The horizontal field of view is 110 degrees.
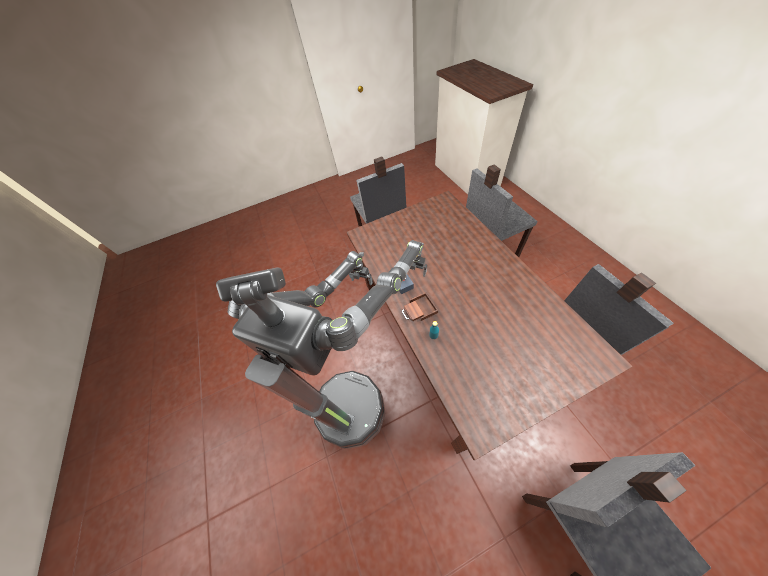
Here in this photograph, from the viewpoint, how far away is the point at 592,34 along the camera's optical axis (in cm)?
215.6

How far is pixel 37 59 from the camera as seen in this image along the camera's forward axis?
2.249 meters

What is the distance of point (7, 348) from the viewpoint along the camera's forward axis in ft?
7.256

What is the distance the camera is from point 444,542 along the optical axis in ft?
5.599

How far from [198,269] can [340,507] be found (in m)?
3.009

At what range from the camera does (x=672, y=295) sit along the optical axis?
240.1 cm

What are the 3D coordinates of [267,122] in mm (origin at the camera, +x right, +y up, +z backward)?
(-1409, 2001, -3261)

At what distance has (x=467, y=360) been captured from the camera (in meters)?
1.564

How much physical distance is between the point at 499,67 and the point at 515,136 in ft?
2.464

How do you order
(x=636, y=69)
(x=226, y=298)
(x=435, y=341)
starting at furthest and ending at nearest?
(x=636, y=69) > (x=435, y=341) > (x=226, y=298)

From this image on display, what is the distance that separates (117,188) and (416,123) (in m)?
3.930

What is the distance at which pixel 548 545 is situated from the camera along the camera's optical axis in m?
1.648

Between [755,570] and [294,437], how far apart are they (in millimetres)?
2881

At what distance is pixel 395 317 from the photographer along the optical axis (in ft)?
5.818

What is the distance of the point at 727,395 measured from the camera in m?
1.977

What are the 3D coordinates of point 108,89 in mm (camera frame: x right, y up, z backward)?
(-2590, 1866, -2534)

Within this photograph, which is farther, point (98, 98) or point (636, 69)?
point (98, 98)

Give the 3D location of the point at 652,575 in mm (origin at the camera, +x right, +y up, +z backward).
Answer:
(1196, -1281, -1201)

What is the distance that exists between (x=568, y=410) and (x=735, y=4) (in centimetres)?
263.5

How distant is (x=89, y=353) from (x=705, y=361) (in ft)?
18.469

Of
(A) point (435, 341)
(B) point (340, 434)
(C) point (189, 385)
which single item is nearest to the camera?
(A) point (435, 341)

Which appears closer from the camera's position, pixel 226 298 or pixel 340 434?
pixel 226 298

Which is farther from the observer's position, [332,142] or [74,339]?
[332,142]
